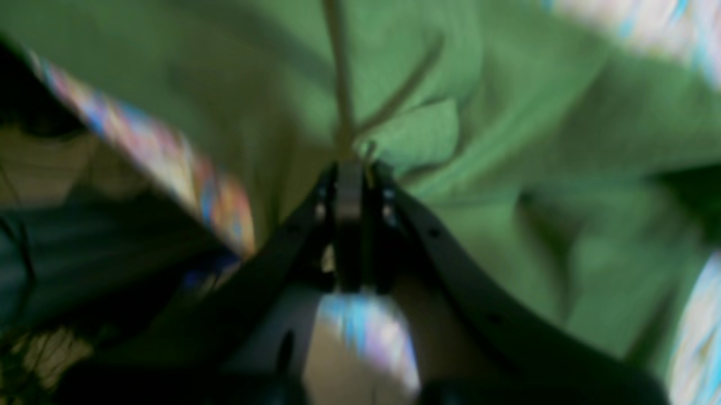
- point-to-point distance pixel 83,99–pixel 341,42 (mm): 146
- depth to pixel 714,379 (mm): 143
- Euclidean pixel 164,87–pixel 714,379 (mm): 303
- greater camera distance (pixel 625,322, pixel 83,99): pixel 83,99
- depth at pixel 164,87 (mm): 153
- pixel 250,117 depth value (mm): 147
